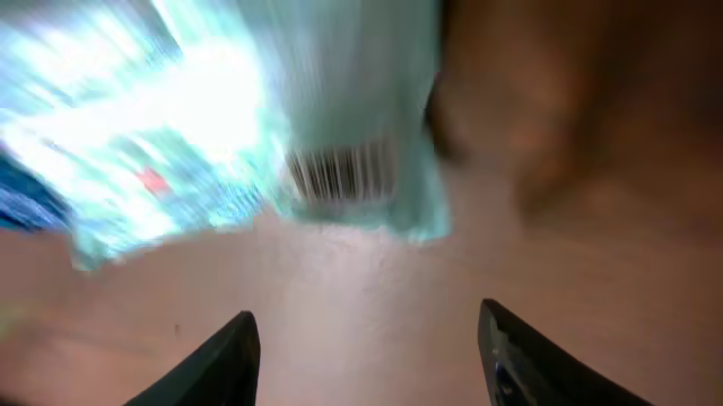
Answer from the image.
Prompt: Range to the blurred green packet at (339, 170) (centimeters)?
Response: 8.8

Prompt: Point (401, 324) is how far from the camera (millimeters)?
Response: 152

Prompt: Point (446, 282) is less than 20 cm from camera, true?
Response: yes

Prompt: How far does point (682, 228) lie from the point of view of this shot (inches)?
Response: 4.1

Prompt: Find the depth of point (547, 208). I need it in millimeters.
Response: 111

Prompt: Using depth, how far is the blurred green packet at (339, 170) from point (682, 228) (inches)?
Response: 4.0

